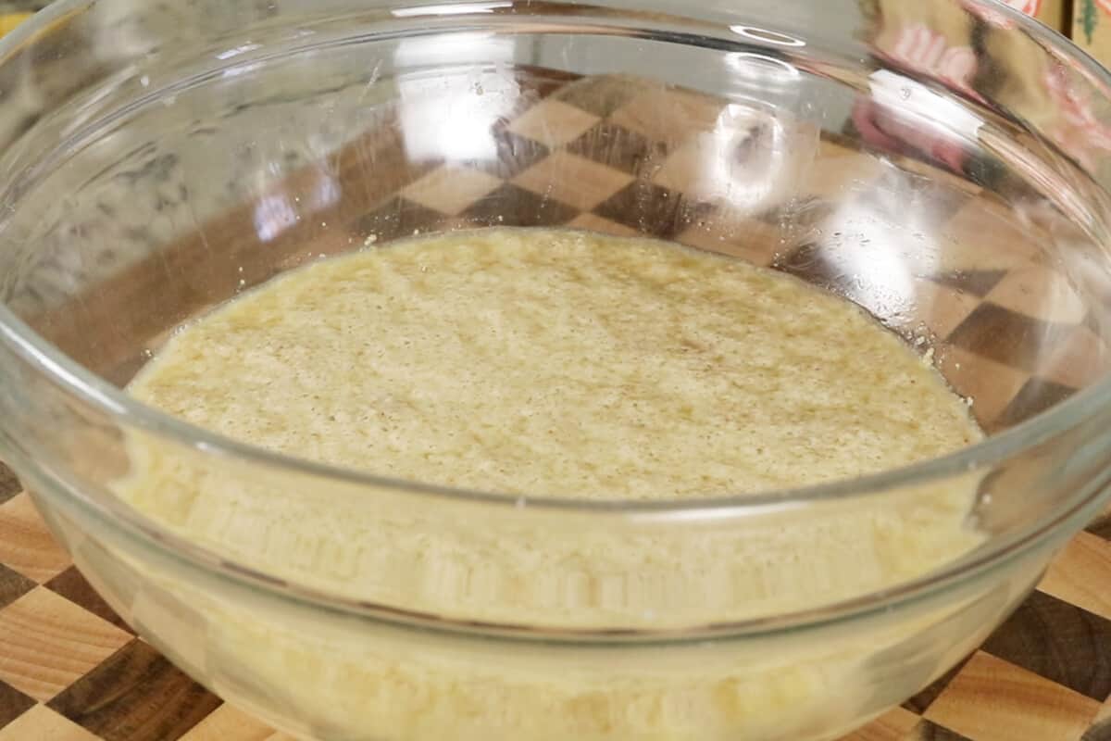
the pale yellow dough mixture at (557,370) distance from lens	48.9 cm
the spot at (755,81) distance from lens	53.9 cm
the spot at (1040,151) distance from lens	48.9 cm
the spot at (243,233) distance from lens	52.6 cm
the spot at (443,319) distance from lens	51.0 cm
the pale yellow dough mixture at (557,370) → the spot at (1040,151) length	12.0 cm
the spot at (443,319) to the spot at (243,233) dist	5.7 cm
